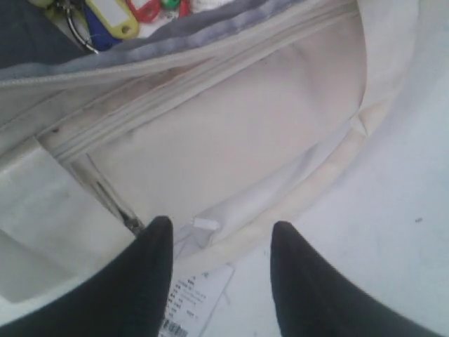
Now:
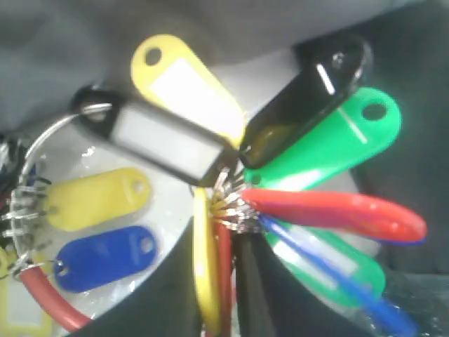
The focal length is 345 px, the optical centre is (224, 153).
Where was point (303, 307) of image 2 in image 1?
on the gripper
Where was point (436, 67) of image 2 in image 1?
out of view
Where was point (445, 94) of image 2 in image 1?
out of view
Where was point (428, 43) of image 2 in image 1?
out of view
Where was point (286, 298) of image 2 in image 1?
on the gripper
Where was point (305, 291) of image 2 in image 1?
on the gripper
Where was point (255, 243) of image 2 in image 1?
on the gripper
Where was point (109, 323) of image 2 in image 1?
on the gripper
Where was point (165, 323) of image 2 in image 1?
on the gripper
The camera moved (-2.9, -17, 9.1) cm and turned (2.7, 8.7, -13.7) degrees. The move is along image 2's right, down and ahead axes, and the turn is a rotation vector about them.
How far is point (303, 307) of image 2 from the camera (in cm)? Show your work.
Same point in image 1: it moves with the camera, so can't triangulate
Depth by eye ~ 6.9 cm
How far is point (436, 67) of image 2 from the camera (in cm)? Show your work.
Same point in image 1: out of view, so can't triangulate
Depth by eye ~ 15.2 cm
